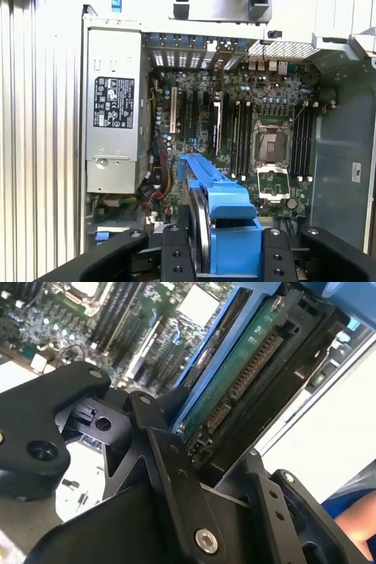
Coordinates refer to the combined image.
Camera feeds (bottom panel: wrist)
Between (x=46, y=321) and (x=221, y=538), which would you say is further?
(x=46, y=321)

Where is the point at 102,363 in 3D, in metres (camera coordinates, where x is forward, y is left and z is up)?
(0.444, 0.137, 0.095)

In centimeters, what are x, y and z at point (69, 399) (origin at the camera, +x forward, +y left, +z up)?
(8.5, 3.6, 0.7)

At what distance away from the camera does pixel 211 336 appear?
158 millimetres

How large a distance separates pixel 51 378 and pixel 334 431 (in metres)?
0.539

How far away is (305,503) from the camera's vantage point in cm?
10.5

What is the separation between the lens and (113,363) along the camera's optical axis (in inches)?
17.34

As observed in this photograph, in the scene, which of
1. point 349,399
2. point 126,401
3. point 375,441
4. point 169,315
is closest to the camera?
point 126,401

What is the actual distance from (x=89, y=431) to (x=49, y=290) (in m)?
0.388

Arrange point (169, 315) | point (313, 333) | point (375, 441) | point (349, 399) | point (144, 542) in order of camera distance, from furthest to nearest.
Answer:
point (375, 441), point (349, 399), point (169, 315), point (313, 333), point (144, 542)

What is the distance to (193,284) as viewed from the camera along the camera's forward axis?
15.14 inches

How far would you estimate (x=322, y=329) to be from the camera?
0.086 meters

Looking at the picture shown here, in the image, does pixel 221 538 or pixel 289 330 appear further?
pixel 289 330

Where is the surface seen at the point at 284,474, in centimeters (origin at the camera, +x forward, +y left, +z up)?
(11.7, -4.1, -2.2)

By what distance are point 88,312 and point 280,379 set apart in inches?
15.32

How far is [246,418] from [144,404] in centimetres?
3.9

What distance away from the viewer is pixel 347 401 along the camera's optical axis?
1.607 ft

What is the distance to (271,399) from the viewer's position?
0.097 meters

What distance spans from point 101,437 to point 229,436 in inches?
1.86

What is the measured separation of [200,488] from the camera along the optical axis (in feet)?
0.251

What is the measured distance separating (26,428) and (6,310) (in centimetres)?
44.5

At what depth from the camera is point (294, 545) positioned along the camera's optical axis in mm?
77

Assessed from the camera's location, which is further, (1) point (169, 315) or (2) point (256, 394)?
(1) point (169, 315)
